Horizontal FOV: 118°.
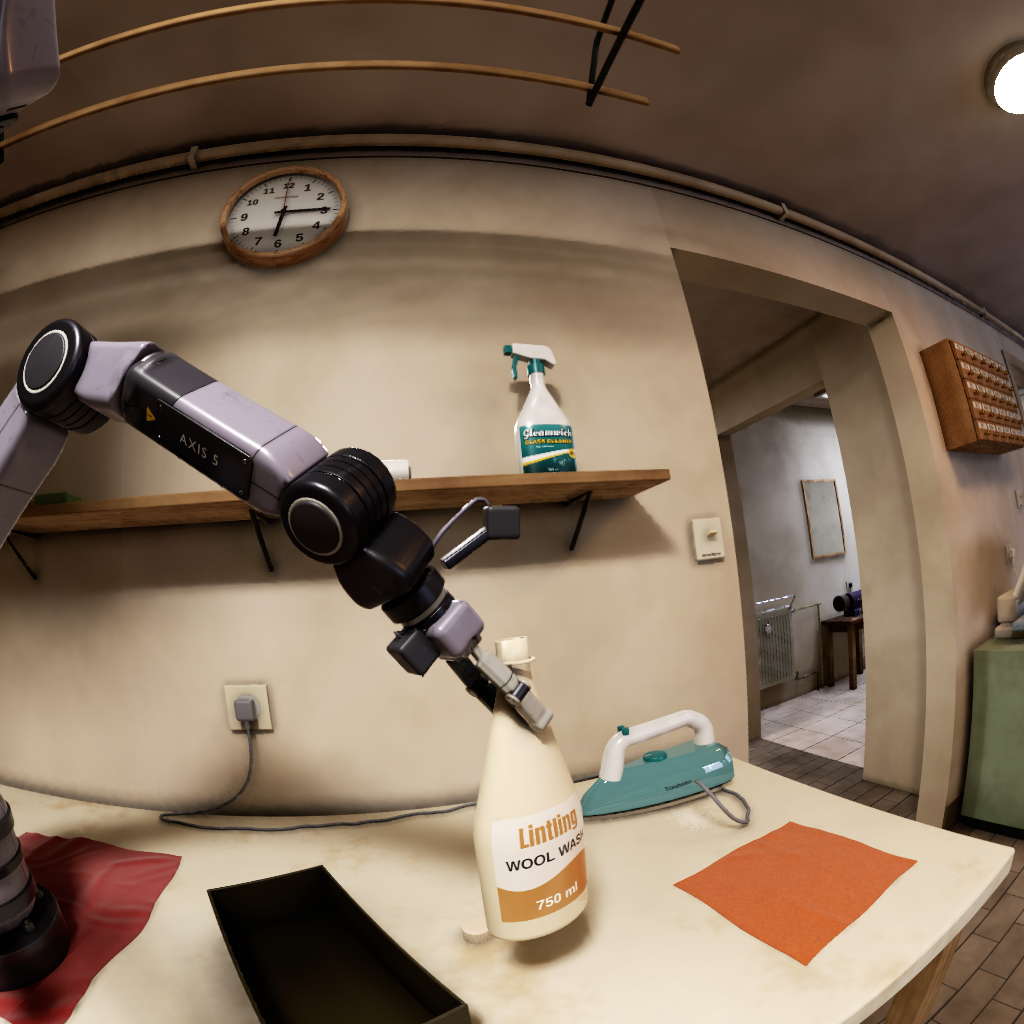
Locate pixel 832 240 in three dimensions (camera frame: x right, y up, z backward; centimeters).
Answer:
(120.5, 102.1, -140.3)

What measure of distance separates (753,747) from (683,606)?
247.3 centimetres

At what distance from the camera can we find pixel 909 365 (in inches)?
54.87

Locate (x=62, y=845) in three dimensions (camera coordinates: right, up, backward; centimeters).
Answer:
(-72.1, -53.5, -42.9)

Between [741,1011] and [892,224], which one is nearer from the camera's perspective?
[741,1011]

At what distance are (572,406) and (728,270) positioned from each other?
767 millimetres

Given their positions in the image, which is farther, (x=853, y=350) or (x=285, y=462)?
(x=853, y=350)

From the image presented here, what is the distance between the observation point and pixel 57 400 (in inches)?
10.21

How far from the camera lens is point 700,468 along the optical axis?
3.465ft

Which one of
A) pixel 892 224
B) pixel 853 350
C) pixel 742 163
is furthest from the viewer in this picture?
pixel 853 350

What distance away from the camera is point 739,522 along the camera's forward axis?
9.964 feet

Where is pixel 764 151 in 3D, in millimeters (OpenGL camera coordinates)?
(771, 1101, -1101)

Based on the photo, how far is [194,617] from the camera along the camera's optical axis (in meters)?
0.766

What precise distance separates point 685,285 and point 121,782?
8.126 ft

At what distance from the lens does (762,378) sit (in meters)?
2.605

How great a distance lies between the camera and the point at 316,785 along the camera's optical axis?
0.766m

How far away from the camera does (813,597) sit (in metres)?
3.708

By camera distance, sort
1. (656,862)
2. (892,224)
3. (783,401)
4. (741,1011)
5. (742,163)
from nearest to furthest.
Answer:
(741,1011) → (656,862) → (742,163) → (892,224) → (783,401)

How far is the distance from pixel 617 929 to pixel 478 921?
153 millimetres

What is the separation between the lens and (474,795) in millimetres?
829

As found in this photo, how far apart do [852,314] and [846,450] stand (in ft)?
2.650

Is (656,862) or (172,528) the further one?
(172,528)

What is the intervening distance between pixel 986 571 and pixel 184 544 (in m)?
2.610
